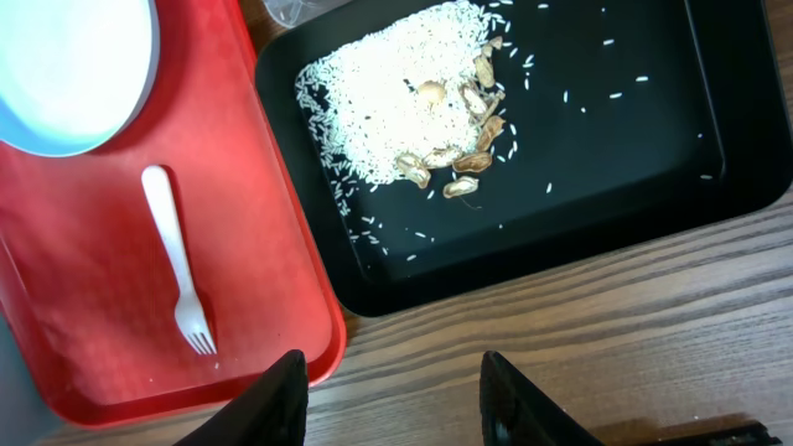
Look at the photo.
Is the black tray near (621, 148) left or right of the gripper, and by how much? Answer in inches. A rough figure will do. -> 6 in to the right
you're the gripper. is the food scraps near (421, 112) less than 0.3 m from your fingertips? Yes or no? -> Yes
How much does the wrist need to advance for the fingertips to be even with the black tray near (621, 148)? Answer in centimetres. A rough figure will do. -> 18 cm
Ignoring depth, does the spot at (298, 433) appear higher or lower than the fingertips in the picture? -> Lower
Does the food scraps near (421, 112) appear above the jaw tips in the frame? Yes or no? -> Yes
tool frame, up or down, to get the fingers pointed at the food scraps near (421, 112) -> Up
